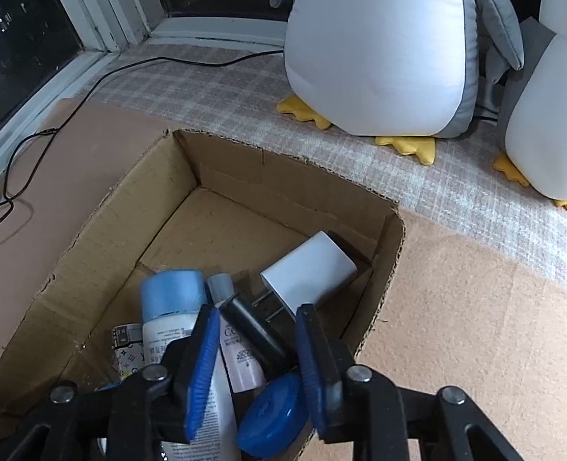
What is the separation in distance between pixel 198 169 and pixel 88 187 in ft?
0.435

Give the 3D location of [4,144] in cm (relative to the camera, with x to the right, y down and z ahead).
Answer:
(-40.6, -13.0, 31.2)

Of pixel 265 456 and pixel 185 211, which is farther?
pixel 185 211

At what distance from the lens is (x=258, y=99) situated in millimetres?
307

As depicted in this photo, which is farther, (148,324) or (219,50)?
(219,50)

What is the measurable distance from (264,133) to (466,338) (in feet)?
0.783

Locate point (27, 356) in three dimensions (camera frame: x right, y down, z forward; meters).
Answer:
(-0.170, 0.086, 0.146)

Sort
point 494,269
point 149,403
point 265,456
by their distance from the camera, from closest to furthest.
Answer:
point 149,403 < point 265,456 < point 494,269

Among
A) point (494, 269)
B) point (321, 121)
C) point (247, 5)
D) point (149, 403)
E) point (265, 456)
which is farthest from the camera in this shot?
point (247, 5)

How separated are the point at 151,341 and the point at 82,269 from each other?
7.0 centimetres

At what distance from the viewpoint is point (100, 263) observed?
0.617 feet

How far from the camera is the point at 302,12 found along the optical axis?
0.205 m

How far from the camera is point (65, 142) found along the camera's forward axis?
1.023 feet

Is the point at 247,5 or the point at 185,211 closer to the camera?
the point at 185,211

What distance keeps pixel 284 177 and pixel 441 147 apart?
0.168m

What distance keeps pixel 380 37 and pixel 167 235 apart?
210 millimetres

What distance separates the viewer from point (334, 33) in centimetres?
19.3

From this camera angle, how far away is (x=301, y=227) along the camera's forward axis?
0.710 feet

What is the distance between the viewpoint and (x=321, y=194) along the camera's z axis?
18.5cm

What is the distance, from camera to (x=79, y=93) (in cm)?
37.2

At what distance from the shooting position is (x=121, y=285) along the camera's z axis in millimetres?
212

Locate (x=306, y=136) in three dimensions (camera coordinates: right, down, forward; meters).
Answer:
(0.021, -0.085, 0.275)

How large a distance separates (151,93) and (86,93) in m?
0.134
